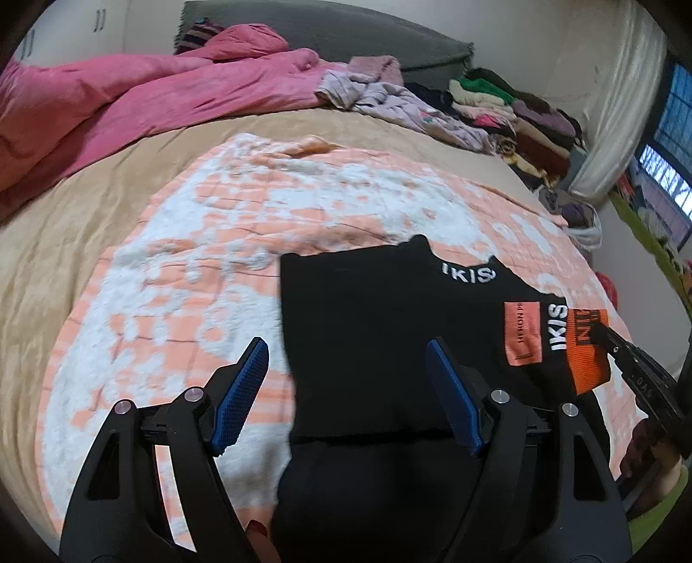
(1) Give me the depth of the orange-and-white blanket at (182, 269).
Options: 6.8cm | 21.5cm | 14.7cm | 10.0cm
Solution: 21.5cm
(2) Can you tell how far the surface at (291, 131) is from the camera?
Options: 94.5cm | 54.7cm
Solution: 54.7cm
(3) Say how far the surface at (446, 475) is from the orange-and-white blanket at (182, 269).
Options: 83.5cm | 48.3cm | 27.9cm
Solution: 27.9cm
(4) Please tell me the depth of the surface at (559, 290) as seen from the camera.
Options: 36.6cm | 73.0cm
Solution: 36.6cm
(5) Need depth of the surface at (199, 88) from the camera.
Options: 28.4cm | 49.7cm
Solution: 49.7cm
(6) Estimate how far from the lens the surface at (446, 475) is.
Options: 3.5cm | 7.0cm | 14.0cm | 28.1cm
Solution: 14.0cm
(7) How far is the surface at (291, 131) from the surface at (559, 290)?
Options: 32.5cm | 130.0cm | 65.0cm | 260.0cm
Solution: 65.0cm
(8) Range to the surface at (226, 116)?
Options: 112.9cm | 230.7cm | 55.2cm
Solution: 55.2cm
